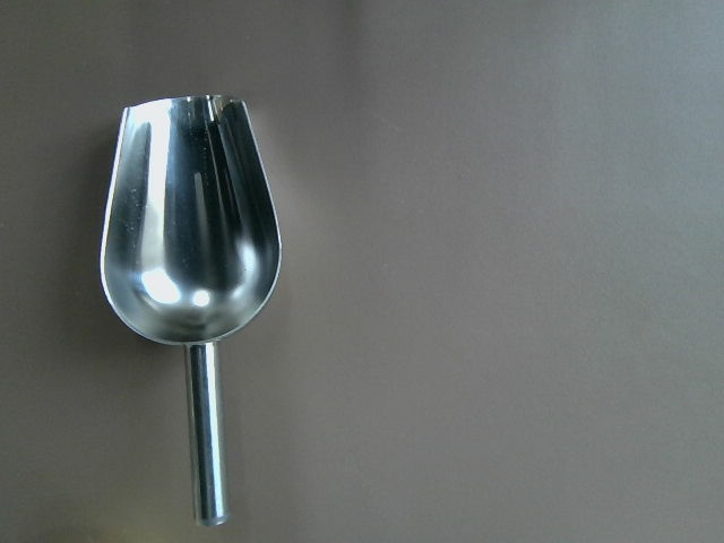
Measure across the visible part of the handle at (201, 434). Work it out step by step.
Physical size ≈ 1.7 cm
Edges: (190, 435), (222, 433)
Size in pixels = √((222 − 190)² + (435 − 433)²) = 32 px
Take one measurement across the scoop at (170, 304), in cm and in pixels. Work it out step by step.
Physical size ≈ 7.9 cm
Edges: (107, 297), (256, 315)
Size in pixels = √((256 − 107)² + (315 − 297)²) = 150 px
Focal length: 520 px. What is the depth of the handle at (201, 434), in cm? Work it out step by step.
Depth = focal length × physical size / size in pixels = 520 × 1.7 / 32 = 27.6 cm
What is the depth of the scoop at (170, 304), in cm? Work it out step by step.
Depth = focal length × physical size / size in pixels = 520 × 7.9 / 150 = 27.4 cm
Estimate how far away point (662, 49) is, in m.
0.315
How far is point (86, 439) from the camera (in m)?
0.325
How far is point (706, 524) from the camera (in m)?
0.332
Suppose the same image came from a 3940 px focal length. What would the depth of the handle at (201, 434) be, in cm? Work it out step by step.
Depth = focal length × physical size / size in pixels = 3940 × 1.7 / 32 = 209.3 cm
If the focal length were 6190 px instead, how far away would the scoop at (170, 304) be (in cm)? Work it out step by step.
Depth = focal length × physical size / size in pixels = 6190 × 7.9 / 150 = 326.0 cm
